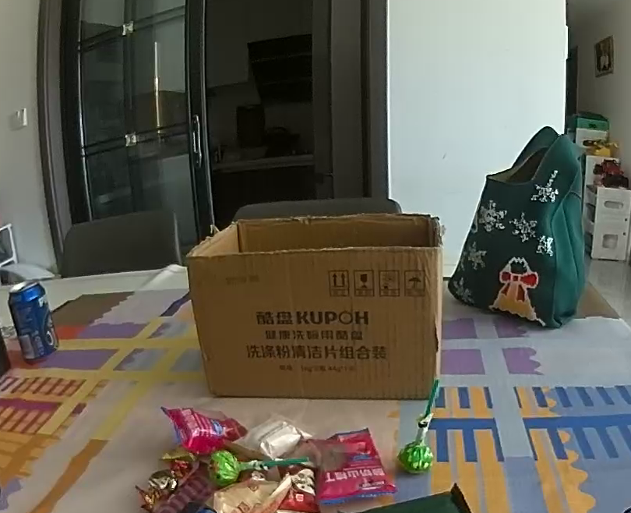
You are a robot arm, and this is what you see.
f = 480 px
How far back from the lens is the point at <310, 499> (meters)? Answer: 0.30 metres
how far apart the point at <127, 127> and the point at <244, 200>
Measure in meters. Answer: 1.91 metres
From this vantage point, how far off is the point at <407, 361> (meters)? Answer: 0.41 metres
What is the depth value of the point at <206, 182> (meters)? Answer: 1.88 metres
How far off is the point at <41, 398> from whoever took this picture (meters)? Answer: 0.51 metres
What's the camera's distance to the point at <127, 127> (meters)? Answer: 1.94 metres
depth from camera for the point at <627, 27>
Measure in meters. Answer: 2.98 metres
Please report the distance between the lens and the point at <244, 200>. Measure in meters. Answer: 3.83 metres
